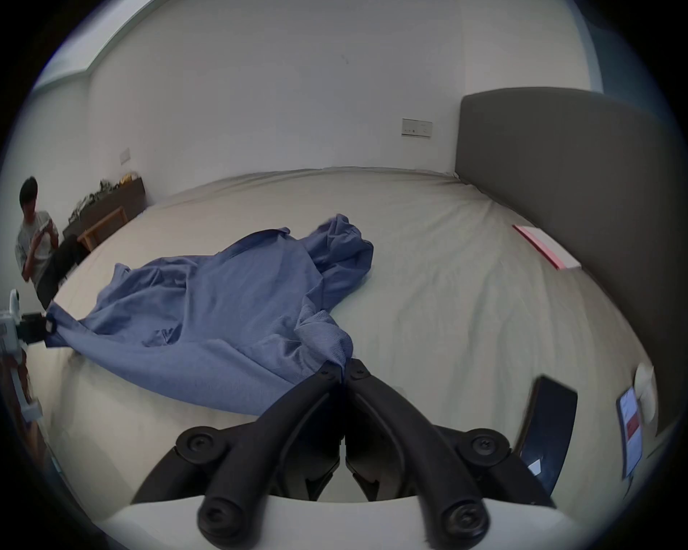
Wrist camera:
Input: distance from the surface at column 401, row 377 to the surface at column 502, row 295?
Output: Straight line: 21.1 centimeters.
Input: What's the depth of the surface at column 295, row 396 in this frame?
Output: The depth is 7.2 centimeters.
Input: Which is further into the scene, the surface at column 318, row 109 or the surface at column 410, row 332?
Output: The surface at column 318, row 109 is further away.
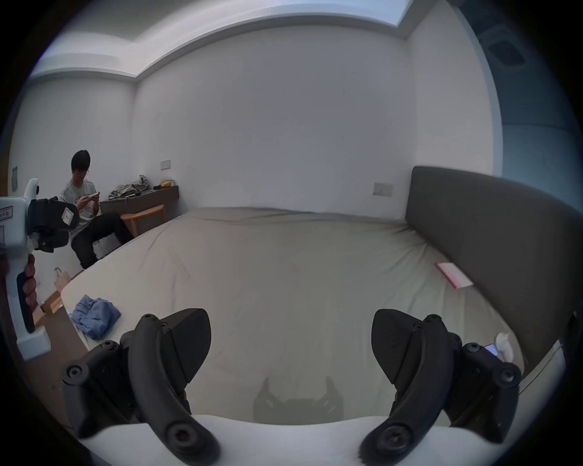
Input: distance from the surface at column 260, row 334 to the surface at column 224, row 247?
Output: Straight line: 54.8 centimeters.
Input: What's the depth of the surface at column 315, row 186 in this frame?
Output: The depth is 136.0 centimeters.
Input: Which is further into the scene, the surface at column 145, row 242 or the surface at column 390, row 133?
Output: The surface at column 390, row 133 is further away.
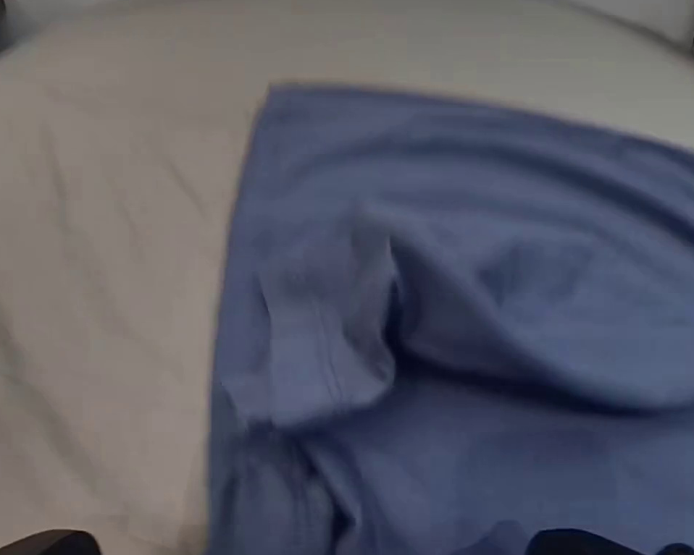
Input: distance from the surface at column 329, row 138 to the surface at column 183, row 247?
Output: Straight line: 12.2 centimeters.
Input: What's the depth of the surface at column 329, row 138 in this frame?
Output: The depth is 26.7 centimeters.
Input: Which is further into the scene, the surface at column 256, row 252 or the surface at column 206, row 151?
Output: The surface at column 206, row 151 is further away.
